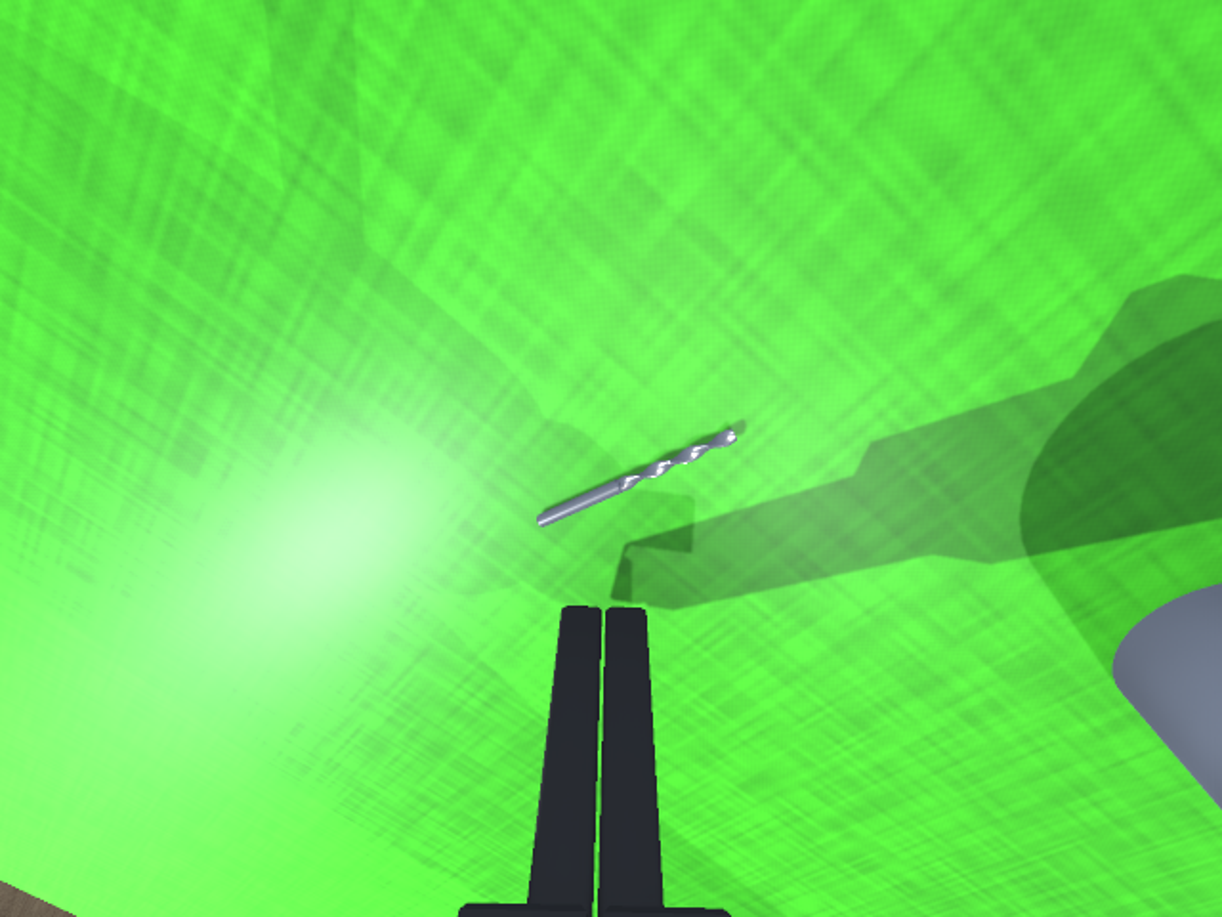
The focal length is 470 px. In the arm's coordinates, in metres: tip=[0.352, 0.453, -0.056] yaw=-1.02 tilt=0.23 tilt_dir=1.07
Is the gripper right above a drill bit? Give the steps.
Drill bit: at (632, 480)
Spot straight below the gripper: (608, 596)
Error right in the image: about 0.006 m
Error up in the image: about 0.044 m
Image right, in the arm's axes = (cos(yaw), sin(yaw)) = (cos(-1.02), sin(-1.02)) = (0.523, -0.852)
Image up, in the arm's axes = (-sin(yaw), cos(yaw)) = (0.852, 0.523)
Move = error right * image right + error up * image up = 0.006 * (0.523, -0.852) + 0.044 * (0.852, 0.523) = (0.041, 0.018) m
Goal = tip + move = (0.352, 0.453) + (0.041, 0.018) = (0.393, 0.471) m
Length of the move = sqrt(0.041^2 + 0.018^2) = 0.045 m
Lined up (within 0.02 m)? 0.045 >= 0.02, so no
